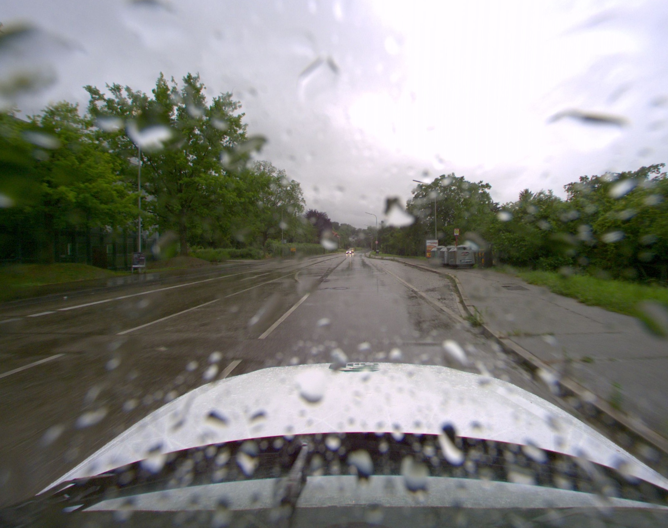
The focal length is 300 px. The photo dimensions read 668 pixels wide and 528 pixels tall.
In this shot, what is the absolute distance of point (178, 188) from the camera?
1047 inches

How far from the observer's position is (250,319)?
6.80 metres

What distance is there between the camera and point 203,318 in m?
6.96

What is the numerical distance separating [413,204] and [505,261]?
1115 inches

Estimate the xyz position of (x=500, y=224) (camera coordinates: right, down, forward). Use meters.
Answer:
(10.53, -2.44, 18.45)

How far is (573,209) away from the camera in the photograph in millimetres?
15908

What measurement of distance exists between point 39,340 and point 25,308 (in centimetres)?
498

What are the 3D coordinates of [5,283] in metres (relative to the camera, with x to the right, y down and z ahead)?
(-13.53, 0.74, 13.37)

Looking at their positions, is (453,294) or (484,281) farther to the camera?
(484,281)

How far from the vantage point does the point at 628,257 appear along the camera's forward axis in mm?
12804

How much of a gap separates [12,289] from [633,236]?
81.2 ft

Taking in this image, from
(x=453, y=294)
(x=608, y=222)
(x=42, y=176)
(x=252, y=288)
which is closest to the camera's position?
(x=453, y=294)

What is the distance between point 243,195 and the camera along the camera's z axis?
24.6m

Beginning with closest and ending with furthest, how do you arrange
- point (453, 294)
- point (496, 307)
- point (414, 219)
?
point (496, 307) < point (453, 294) < point (414, 219)

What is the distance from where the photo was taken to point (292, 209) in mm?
64217

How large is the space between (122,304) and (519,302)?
10836 mm

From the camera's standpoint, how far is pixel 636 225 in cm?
1208

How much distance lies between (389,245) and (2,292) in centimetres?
6012

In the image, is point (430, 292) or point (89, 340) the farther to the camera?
point (430, 292)

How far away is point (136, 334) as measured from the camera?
5807 millimetres

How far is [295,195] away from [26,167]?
57.3 m

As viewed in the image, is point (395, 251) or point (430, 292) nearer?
point (430, 292)

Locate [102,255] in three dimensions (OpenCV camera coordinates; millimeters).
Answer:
(-17343, -694, 23815)
